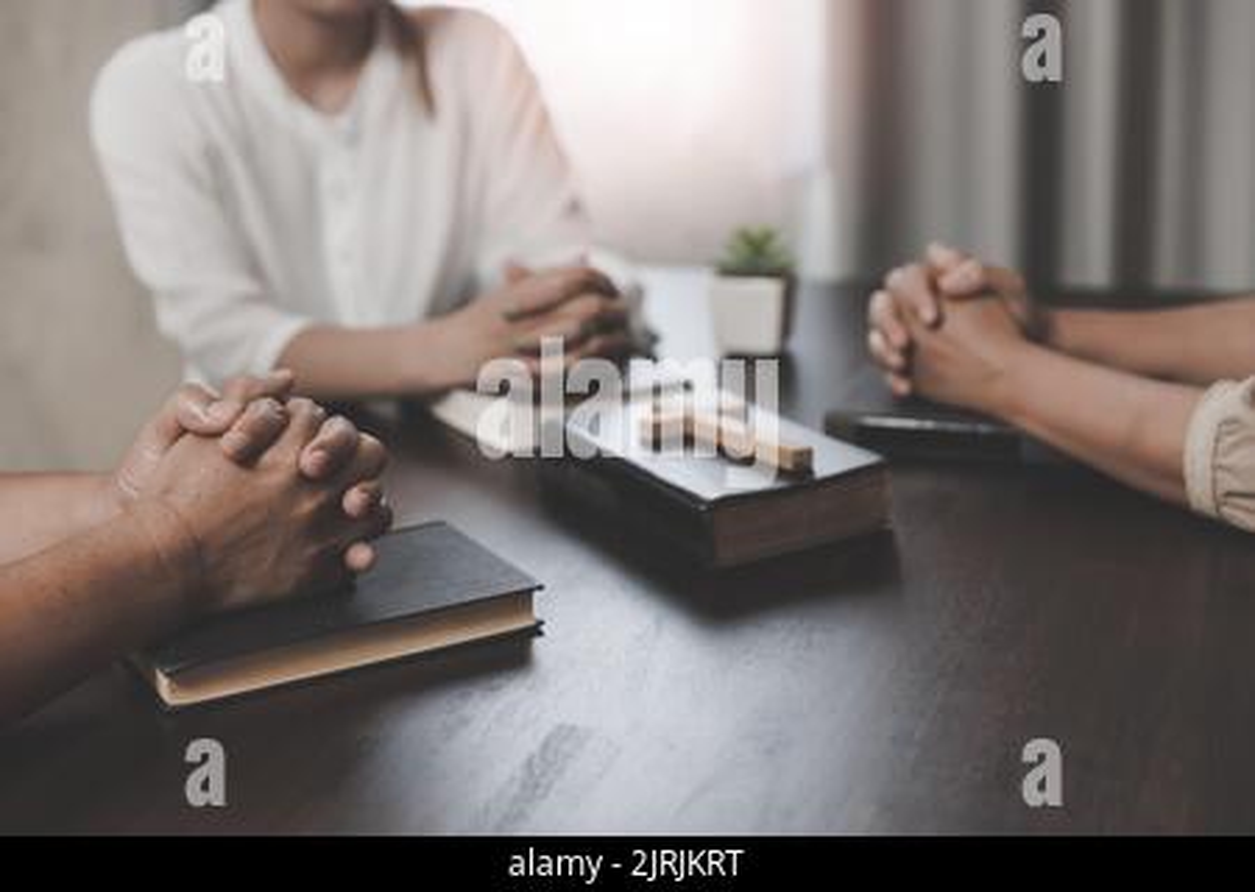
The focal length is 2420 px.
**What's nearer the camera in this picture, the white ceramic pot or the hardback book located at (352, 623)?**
The hardback book

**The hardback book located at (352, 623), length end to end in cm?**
20 cm

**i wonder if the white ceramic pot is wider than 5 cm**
Yes

